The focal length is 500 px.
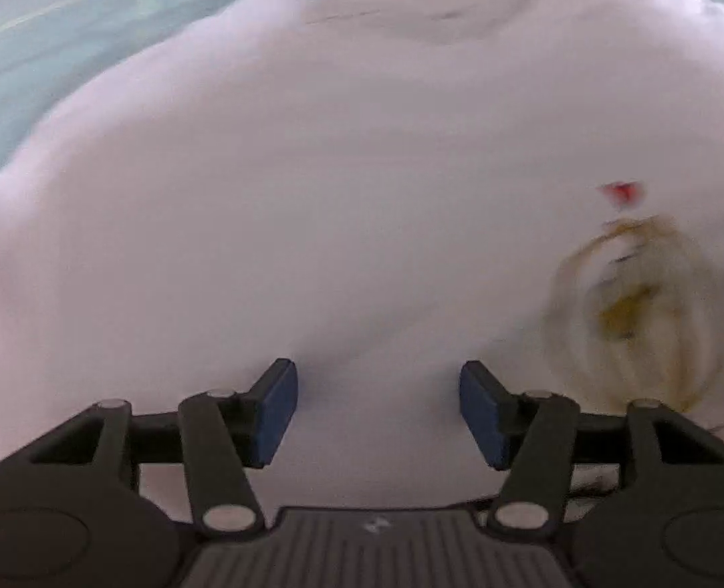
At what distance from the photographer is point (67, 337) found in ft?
0.538

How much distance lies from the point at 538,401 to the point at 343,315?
0.081 m

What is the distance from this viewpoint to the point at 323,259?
0.178 meters

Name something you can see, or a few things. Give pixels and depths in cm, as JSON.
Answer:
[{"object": "white T-shirt", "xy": [313, 178], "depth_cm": 19.0}, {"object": "pale blue-green bed sheet", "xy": [47, 4], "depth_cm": 24.6}]

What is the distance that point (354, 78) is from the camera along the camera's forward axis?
21.0 cm

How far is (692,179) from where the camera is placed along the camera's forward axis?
0.195 m

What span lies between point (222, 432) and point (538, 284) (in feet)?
0.418

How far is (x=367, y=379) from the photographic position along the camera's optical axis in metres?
0.164

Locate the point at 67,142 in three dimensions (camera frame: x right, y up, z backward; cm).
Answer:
(-13.6, 6.7, -19.6)

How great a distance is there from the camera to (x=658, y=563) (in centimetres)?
5.1

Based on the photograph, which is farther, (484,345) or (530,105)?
(530,105)

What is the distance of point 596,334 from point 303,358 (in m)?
0.105

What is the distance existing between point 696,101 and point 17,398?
349 mm

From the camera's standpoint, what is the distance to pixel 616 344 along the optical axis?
0.168m

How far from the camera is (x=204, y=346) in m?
0.166

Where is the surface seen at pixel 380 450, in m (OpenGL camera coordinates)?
(0.006, -0.050, -0.156)

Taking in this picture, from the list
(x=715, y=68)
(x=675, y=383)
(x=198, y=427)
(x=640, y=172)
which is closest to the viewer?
(x=198, y=427)

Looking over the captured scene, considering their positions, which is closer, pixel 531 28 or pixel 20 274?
pixel 20 274
